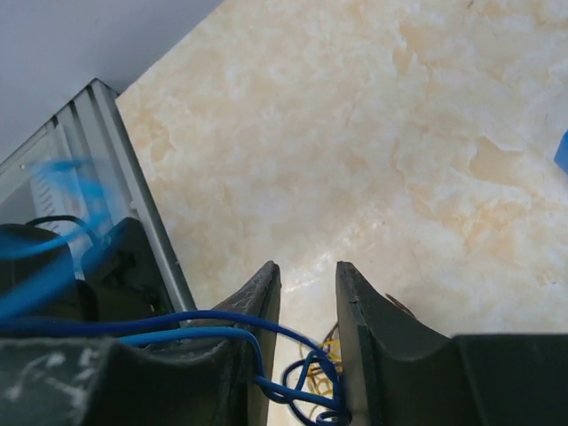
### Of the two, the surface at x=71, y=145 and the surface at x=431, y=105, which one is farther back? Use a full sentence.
For the surface at x=71, y=145 versus the surface at x=431, y=105, the deeper object is the surface at x=71, y=145.

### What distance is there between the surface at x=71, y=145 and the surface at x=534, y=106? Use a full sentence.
The segment joining the surface at x=71, y=145 and the surface at x=534, y=106 has a length of 46.7cm.

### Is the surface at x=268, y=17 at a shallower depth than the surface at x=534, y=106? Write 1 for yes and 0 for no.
0

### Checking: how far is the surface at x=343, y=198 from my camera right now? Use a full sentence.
The z-distance from the camera to the surface at x=343, y=198 is 28.6cm.

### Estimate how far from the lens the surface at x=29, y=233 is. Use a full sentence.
In this image, the depth of the surface at x=29, y=233 is roughly 24.7cm.

